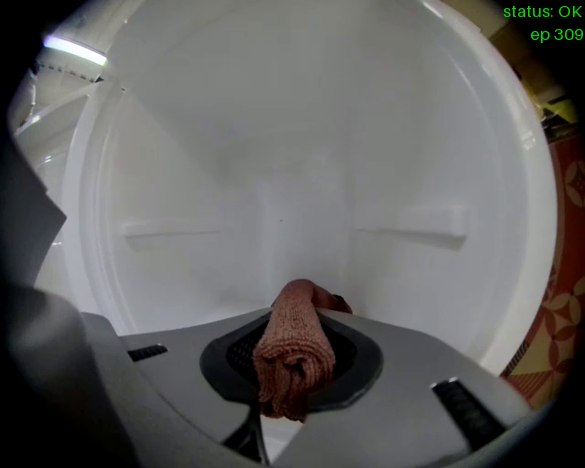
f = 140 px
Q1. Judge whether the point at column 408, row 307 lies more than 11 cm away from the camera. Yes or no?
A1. Yes

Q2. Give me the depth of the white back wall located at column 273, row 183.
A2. 18.8 cm

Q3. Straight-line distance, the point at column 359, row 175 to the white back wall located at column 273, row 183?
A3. 11.7 cm

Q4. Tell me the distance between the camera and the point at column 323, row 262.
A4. 18.5 cm

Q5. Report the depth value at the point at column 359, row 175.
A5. 16.0 cm

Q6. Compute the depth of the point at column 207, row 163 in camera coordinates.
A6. 16.7 cm

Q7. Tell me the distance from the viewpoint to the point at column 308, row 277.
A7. 19.1 cm

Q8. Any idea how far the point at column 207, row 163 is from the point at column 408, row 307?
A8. 35.7 cm

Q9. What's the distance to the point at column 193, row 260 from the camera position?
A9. 15.8 cm

